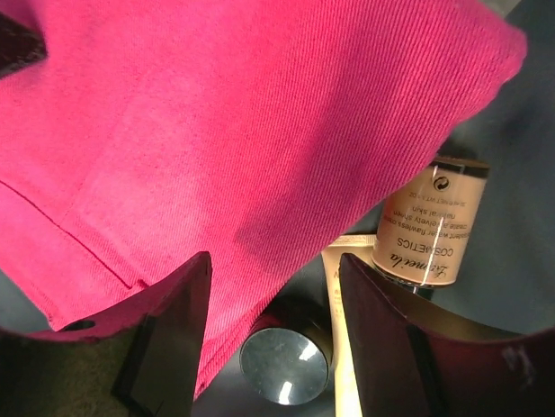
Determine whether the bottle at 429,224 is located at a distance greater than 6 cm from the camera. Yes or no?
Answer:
yes
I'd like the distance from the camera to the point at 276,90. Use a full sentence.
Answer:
The z-distance from the camera to the point at 276,90 is 14.3 cm.
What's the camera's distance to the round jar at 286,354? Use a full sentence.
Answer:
The camera's distance to the round jar at 286,354 comes out to 16.8 cm.
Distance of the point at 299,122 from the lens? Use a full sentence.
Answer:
The range from the camera to the point at 299,122 is 14.1 cm.
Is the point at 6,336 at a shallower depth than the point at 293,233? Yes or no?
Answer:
yes
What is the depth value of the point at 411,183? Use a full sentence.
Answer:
The depth of the point at 411,183 is 13.7 cm.
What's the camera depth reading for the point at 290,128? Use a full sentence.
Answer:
Measured from the camera, the point at 290,128 is 14.3 cm away.
